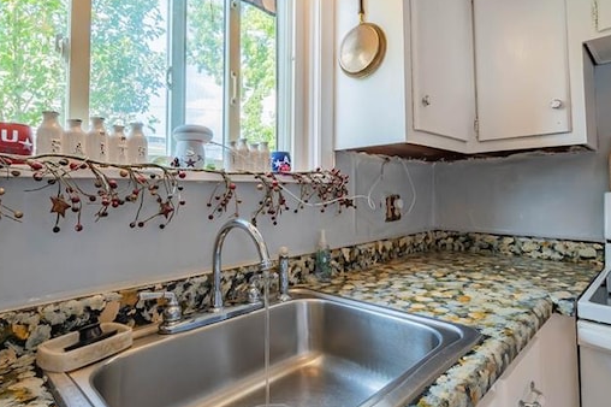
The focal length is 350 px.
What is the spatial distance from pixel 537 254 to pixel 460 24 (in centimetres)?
111

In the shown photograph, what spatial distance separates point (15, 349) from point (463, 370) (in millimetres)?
833

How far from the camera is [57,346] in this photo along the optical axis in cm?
69

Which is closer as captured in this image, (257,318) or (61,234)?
(61,234)

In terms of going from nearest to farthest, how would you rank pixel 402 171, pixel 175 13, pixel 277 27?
pixel 175 13, pixel 277 27, pixel 402 171

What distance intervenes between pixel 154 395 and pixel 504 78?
1624 mm

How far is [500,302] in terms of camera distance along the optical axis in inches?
38.3

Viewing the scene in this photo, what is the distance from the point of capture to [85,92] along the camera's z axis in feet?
2.93

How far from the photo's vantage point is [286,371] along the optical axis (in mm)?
980

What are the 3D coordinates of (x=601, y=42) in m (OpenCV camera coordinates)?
(1.10, -0.60, 1.25)

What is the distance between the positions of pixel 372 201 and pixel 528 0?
1031mm

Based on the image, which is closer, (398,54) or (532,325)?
(532,325)

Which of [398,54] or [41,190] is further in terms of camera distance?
[398,54]

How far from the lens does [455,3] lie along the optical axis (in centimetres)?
143

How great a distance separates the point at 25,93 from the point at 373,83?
1.02 metres

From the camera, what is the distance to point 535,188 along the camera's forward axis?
1.65 meters

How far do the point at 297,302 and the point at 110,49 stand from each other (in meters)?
0.88

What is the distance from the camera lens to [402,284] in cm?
118

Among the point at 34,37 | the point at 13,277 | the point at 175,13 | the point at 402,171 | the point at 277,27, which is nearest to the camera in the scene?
the point at 13,277

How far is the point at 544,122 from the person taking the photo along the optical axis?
4.36 feet

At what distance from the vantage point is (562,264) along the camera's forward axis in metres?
1.50

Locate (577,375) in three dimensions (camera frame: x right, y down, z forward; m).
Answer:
(0.81, 0.51, 1.04)

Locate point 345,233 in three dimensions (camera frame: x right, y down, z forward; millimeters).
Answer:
(166, 118, 1422)
